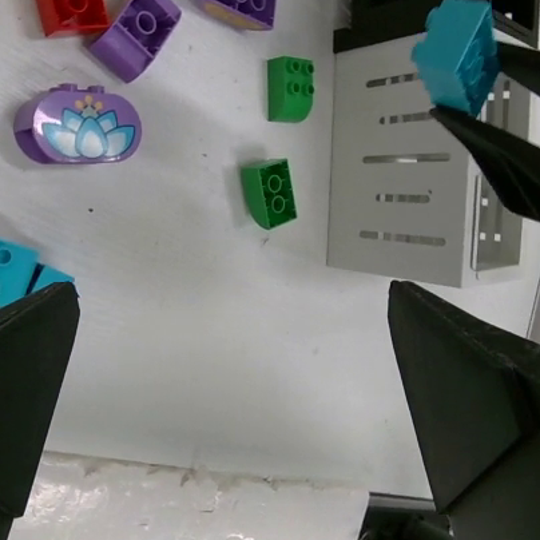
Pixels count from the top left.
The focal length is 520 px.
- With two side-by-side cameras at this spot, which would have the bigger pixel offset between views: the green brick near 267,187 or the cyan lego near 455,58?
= the cyan lego
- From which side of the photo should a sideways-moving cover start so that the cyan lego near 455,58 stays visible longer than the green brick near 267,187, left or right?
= left
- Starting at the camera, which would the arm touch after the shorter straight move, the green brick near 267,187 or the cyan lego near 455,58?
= the cyan lego
